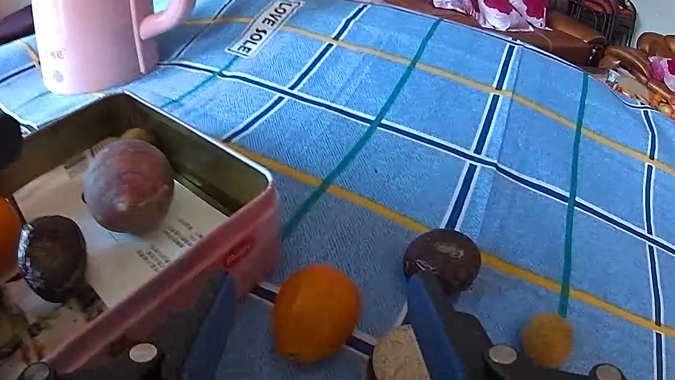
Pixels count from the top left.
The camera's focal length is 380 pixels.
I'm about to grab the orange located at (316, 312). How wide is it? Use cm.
About 3.4 cm.
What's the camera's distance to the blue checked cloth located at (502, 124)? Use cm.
About 26.8 cm.
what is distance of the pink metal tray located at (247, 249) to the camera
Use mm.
About 154 mm.
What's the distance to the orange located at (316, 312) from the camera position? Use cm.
About 13.7 cm.
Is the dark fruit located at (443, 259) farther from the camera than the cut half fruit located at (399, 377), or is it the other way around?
The dark fruit.
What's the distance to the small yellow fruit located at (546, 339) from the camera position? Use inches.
About 5.4 in.
